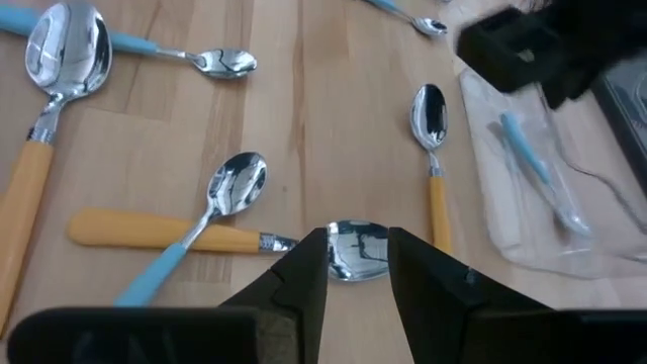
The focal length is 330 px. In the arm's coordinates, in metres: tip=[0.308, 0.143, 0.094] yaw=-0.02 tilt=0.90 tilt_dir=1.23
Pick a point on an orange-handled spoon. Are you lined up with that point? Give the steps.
Orange-handled spoon: at (167, 233)
Going straight down, the gripper lands at: (280, 287)
Error right in the image ≈ -0.067 m
Error up in the image ≈ 0.024 m
Image right, in the arm's axes = (cos(yaw), sin(yaw)) = (cos(-0.02), sin(-0.02)) = (1.000, -0.020)
Image up, in the arm's axes = (-sin(yaw), cos(yaw)) = (0.020, 1.000)
Move = error right × image right + error up × image up = -0.067 × (1.000, -0.020) + 0.024 × (0.020, 1.000) = (-0.067, 0.025) m
Target = tip + move = (0.308, 0.143) + (-0.067, 0.025) = (0.241, 0.168) m
Length of the move = √((-0.067)² + 0.025²) = 0.072 m
Lined up (within 0.02 m)? 0.072 ≥ 0.02, so no
